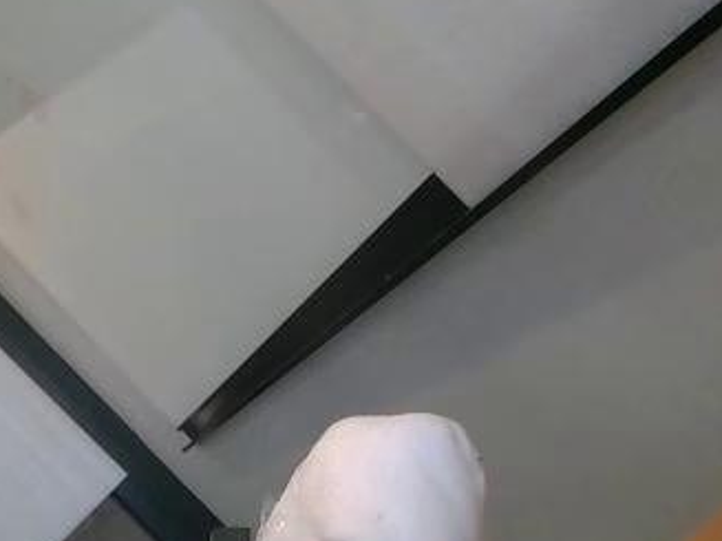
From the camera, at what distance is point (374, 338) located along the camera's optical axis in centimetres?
106.1

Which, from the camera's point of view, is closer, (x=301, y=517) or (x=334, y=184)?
(x=301, y=517)

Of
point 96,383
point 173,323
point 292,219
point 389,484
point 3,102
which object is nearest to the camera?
point 389,484

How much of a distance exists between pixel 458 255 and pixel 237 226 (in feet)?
1.18

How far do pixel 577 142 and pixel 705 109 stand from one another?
0.10 m

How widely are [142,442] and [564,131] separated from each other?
6.339 feet

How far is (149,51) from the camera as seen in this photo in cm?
96.1

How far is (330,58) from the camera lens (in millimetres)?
746

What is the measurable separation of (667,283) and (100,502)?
1913mm

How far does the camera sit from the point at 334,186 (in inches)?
35.29

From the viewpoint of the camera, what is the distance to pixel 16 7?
109.9cm

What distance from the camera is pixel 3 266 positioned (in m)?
2.06

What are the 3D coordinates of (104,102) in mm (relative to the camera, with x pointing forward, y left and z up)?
(1111, 331, 216)

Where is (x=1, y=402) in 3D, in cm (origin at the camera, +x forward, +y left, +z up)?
(223.4, 96.4, -35.3)

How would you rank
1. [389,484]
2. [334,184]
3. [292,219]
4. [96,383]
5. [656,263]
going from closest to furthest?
[389,484]
[656,263]
[334,184]
[292,219]
[96,383]

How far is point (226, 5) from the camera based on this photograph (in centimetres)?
81.6

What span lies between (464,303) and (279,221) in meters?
0.25

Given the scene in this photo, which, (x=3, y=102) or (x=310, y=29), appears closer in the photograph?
(x=310, y=29)

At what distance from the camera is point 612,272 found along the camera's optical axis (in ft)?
2.38

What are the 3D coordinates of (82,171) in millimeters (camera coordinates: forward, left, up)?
(1314, 427, 153)

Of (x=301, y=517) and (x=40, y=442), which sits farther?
(x=40, y=442)

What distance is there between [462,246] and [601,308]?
0.461 ft

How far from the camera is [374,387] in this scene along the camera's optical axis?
3.770 feet
